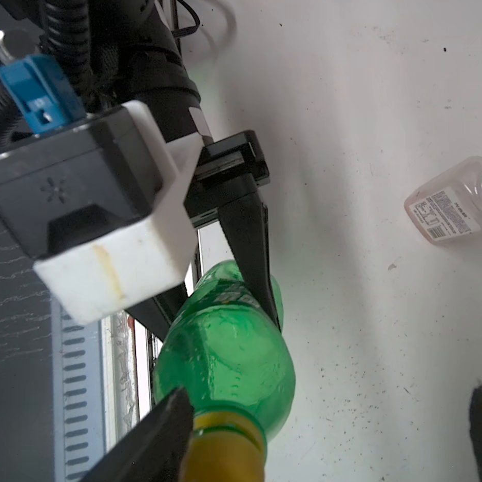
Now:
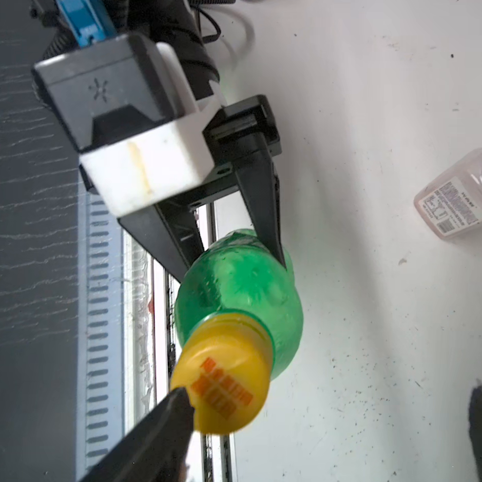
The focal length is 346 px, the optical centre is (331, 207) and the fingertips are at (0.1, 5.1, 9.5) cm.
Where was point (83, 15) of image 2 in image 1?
[31, 87]
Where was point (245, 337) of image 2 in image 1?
[237, 451]
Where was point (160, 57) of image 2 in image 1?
[130, 121]
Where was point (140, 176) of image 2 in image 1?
[110, 281]
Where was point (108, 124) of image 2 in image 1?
[67, 227]
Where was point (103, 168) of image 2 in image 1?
[63, 276]
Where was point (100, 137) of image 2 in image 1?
[59, 243]
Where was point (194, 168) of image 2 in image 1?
[176, 267]
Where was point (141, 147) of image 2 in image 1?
[111, 250]
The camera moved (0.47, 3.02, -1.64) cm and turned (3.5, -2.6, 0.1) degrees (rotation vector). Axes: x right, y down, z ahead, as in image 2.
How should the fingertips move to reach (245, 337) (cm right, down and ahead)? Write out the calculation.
In image 1: (237, 451)
Lens distortion: small
Without the rotation = (237, 451) rotated by (-3.5, 2.6, -0.1) degrees = (250, 481)
Parallax in y = 481 − 337 = 144 px
Pixels from centre = 481 − 207 = 274 px
Depth = (focal length × move down − pixels from centre × move ahead) / parallax = (346 × 3.02 − 274 × (-1.64)) / 144 = (1044.92 − (-449.36)) / 144 = 1494.28 / 144 = 10.4 cm
Right of the camera ≈ -2.6 cm
Down from the camera ≈ 3.6 cm
From the fingertips = (right, down, depth) − fingertips = (-2.6, 3.6, 10.4) − (0.1, 5.1, 9.5) = (-2.7, -1.5, 0.9) cm
Would closing now pinch that exact spot? maybe
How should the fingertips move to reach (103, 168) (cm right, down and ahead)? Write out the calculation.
In image 1: (63, 276)
Lens distortion: small
Without the rotation = (63, 276) rotated by (-3.5, 2.6, -0.1) degrees = (84, 296)
Parallax in y = 296 − 168 = 128 px
Pixels from centre = 296 − 207 = 89 px
Depth = (focal length × move down − pixels from centre × move ahead) / parallax = (346 × 3.02 − 89 × (-1.64)) / 128 = (1044.92 − (-145.96)) / 128 = 1190.88 / 128 = 9.3 cm
Right of the camera = (x − centre x) × depth / focal length = (103 − 331) × 9.3 / 346 = -6.1 cm
Down from the camera = (y − centre y) × depth / focal length = (168 − 207) × 9.3 / 346 = -1.0 cm
From the fingertips = (right, down, depth) − fingertips = (-6.1, -1.0, 9.3) − (0.1, 5.1, 9.5) = (-6.2, -6.1, -0.2) cm
Would closing now pinch that exact spot? no
